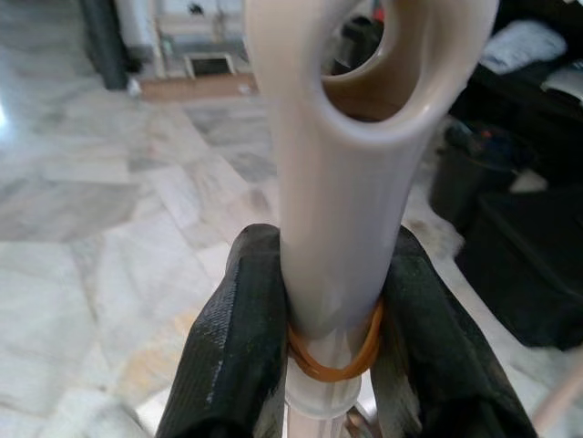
is the point at (77, 349) further away than 600 millimeters from cam
Write 1 for yes and 0 for no.
1
How far off is the point at (298, 328) from whoever took this picture?
about 73 millimeters
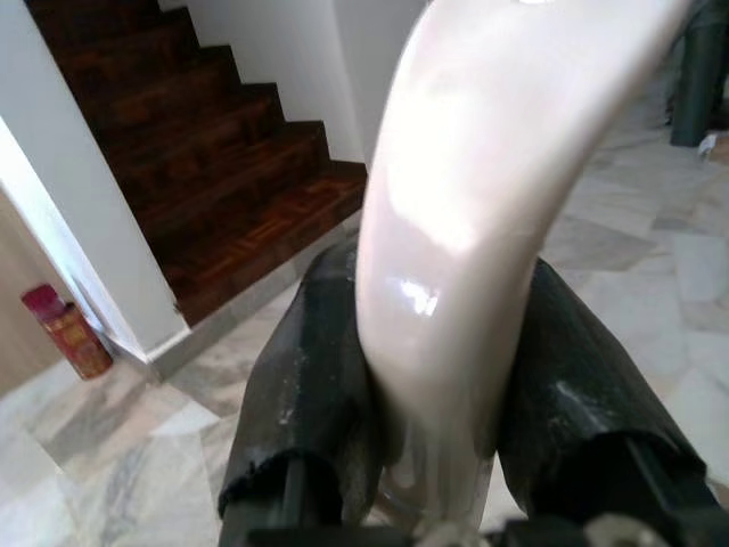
is the point at (480, 447) further away than 150 millimeters from cam
Write 1 for yes and 0 for no.
0
How far off is the point at (424, 410) from whoever took this picture?
about 61 millimeters
